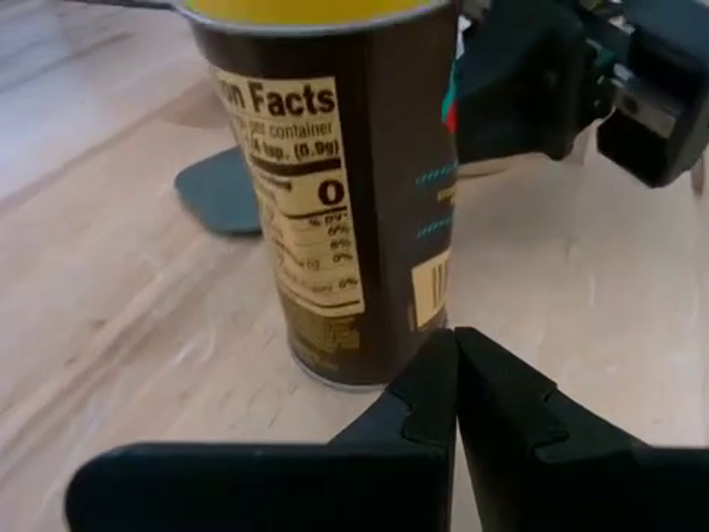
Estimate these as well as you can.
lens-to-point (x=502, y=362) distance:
83 millimeters
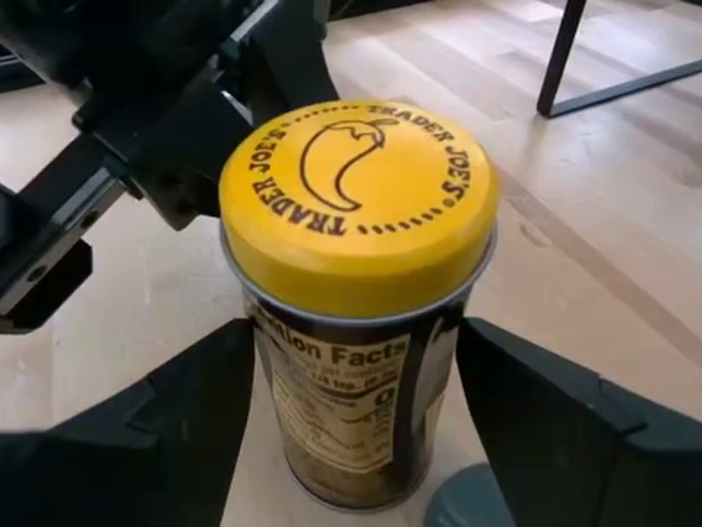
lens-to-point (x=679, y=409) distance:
165 millimeters
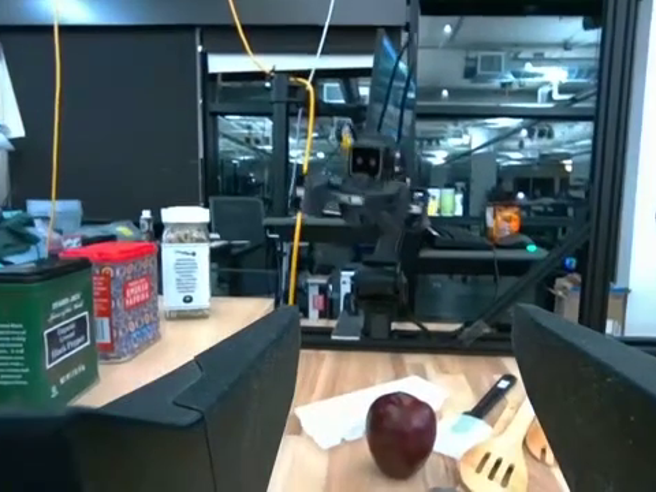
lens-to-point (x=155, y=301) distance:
396 millimeters
